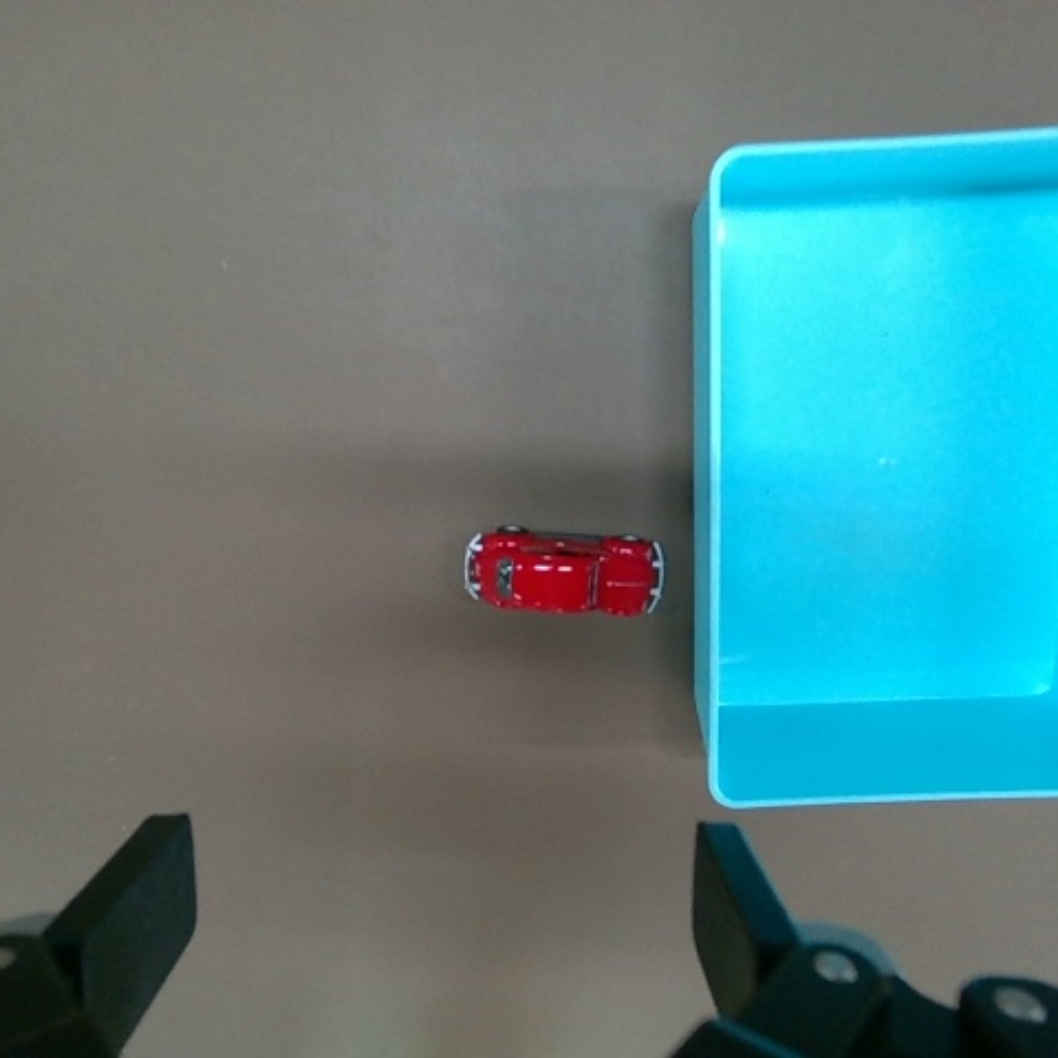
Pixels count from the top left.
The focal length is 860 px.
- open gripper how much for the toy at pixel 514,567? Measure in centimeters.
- about 5 centimetres
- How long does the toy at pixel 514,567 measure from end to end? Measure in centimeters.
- about 11 centimetres
